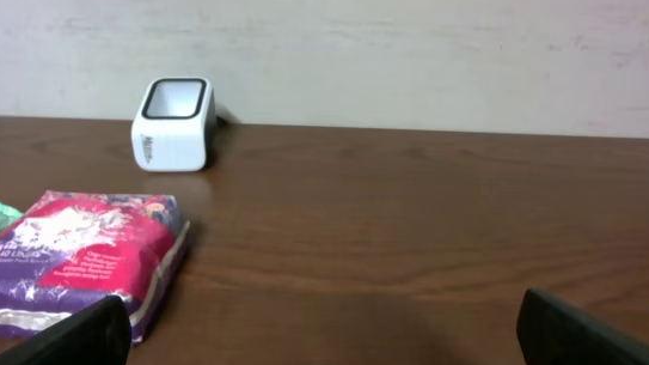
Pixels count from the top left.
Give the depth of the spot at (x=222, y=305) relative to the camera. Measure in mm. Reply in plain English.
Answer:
From the lens, the spot at (x=222, y=305) is about 301 millimetres away.
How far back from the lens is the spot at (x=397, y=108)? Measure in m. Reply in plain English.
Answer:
From the viewpoint of this photo, the spot at (x=397, y=108) is 0.59 metres away.
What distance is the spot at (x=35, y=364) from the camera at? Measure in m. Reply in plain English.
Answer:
Along the camera's viewing axis, the spot at (x=35, y=364) is 0.06 metres out.
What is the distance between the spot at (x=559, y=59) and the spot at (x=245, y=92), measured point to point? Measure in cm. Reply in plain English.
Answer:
The spot at (x=245, y=92) lies at a distance from the spot at (x=559, y=59) of about 45 centimetres.
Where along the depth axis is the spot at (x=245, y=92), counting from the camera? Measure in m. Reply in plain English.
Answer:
The depth of the spot at (x=245, y=92) is 0.59 metres.
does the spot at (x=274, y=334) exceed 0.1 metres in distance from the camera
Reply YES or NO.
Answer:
YES
